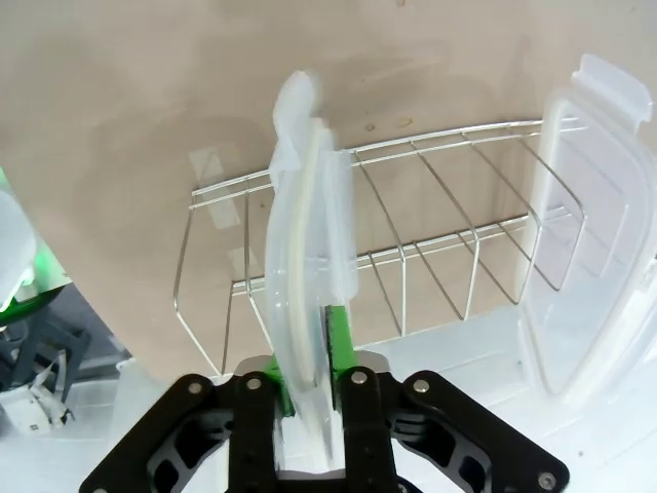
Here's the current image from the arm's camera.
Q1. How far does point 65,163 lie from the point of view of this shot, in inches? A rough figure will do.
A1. 8 inches.

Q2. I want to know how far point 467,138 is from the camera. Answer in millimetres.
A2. Around 239 millimetres.

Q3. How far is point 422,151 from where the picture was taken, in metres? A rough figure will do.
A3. I'd say 0.24 metres.

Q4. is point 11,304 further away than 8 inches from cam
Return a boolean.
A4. True

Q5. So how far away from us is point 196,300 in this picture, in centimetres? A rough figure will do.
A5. Its depth is about 30 centimetres.

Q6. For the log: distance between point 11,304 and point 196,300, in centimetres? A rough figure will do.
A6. That's roughly 34 centimetres.

